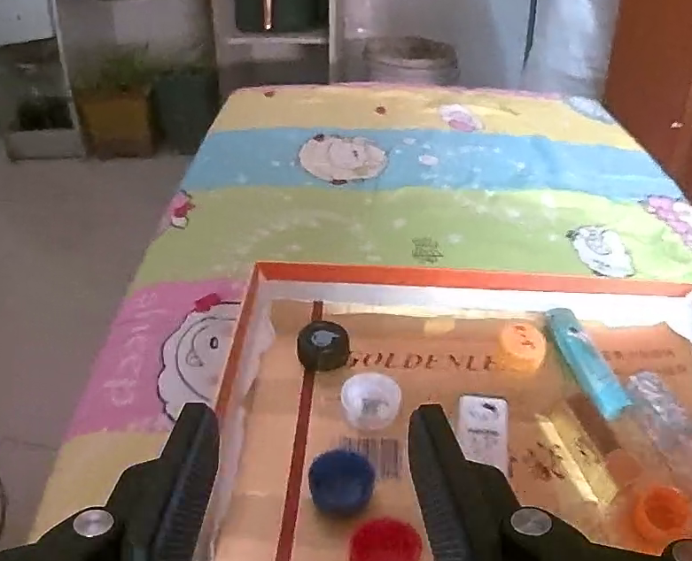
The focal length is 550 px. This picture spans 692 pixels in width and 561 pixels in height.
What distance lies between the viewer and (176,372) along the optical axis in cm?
30.6

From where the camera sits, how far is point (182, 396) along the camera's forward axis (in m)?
0.292

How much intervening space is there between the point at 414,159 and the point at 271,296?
24.2 cm

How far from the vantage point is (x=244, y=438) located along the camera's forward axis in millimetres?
269

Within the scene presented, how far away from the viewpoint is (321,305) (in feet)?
1.130

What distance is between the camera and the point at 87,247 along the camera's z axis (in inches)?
51.46

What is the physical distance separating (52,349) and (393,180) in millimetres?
889

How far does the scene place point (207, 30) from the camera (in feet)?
5.266

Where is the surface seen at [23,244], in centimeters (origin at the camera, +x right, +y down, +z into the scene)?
(-88.3, -9.8, 131.4)

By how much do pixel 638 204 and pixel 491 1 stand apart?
5.168 feet

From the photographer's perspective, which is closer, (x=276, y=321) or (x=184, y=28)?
(x=276, y=321)

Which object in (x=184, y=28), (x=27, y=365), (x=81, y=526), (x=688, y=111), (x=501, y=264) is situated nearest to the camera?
(x=81, y=526)

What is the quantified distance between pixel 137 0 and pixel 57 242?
2.897 feet

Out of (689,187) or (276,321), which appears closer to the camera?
(276,321)

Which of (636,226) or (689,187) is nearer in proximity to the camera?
(636,226)

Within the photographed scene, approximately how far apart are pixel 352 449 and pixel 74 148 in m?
1.746

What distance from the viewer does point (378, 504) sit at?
0.787 feet

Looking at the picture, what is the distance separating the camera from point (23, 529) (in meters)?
0.709

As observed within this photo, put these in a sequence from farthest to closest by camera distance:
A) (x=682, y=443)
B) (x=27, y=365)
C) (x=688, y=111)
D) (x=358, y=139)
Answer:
1. (x=27, y=365)
2. (x=688, y=111)
3. (x=358, y=139)
4. (x=682, y=443)

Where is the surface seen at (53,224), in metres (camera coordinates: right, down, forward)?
(-0.826, -0.159, 1.387)

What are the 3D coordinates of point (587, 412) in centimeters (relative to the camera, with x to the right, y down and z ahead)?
(12.6, 6.9, 25.9)

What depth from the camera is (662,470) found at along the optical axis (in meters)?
0.247

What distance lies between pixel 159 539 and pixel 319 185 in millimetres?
421
